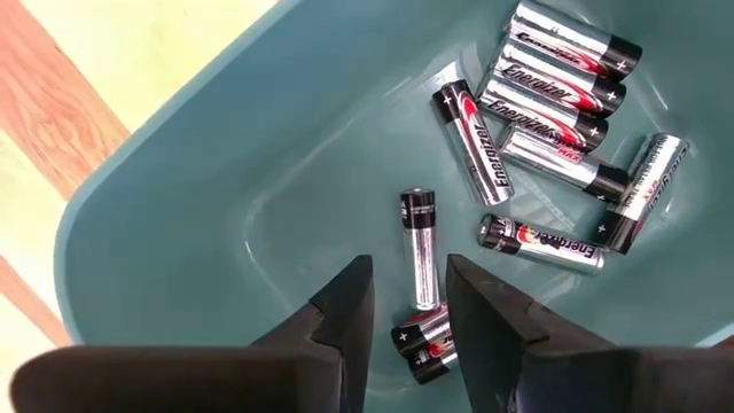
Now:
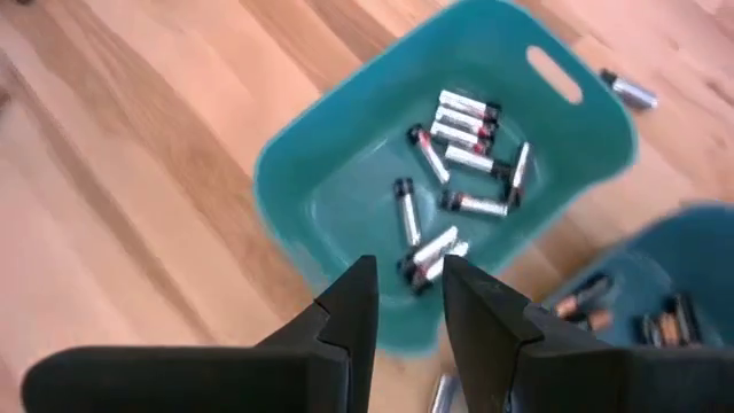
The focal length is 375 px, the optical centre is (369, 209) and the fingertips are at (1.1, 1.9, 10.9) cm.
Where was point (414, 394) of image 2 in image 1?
out of view
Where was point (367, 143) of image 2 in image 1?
[356, 113]
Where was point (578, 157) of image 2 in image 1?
out of view
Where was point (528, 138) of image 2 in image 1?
[674, 116]
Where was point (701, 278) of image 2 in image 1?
out of view
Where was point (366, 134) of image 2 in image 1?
[355, 96]
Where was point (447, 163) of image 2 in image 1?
[506, 162]
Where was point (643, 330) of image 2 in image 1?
out of view
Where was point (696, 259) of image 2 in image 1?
out of view
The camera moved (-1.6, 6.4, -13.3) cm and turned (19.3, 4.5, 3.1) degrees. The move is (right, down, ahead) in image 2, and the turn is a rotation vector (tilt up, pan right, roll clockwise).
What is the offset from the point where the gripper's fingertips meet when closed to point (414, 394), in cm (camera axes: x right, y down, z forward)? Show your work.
Match in image 1: out of view, so can't triangulate
Depth ≈ 26.0 cm
Right of the camera ≈ 3.1 cm
Down from the camera ≈ 13.0 cm
From the fingertips = (right, down, depth) - fingertips = (3.1, 13.0, 26.0) - (1.1, 1.9, 10.9) = (2.0, 11.1, 15.1) cm
Between the fingers? no
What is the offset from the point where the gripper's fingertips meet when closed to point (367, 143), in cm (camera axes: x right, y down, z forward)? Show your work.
Match in image 1: (356, 113)
Lens distortion: small
Corrected for the turn = (356, 113) rotated by (-19.3, -4.5, -3.1) degrees = (325, 243)
Parallax in y = 243 - 143 = 100 px
Pixels from centre = 243 - 209 = 34 px
Depth = (focal length * move down - pixels from centre * move ahead) / parallax = (375 * 6.4 - 34 * (-13.3)) / 100 = (2400 - (-452.2)) / 100 = 2852.2 / 100 = 28.5 cm
Right of the camera = (x - centre x) * depth / focal length = (367 - 369) * 28.5 / 375 = -0.2 cm
Down from the camera = (y - centre y) * depth / focal length = (143 - 209) * 28.5 / 375 = -5.0 cm
From the fingertips = (right, down, depth) - fingertips = (-0.2, -5.0, 28.5) - (1.1, 1.9, 10.9) = (-1.3, -6.9, 17.6) cm
Between the fingers? no
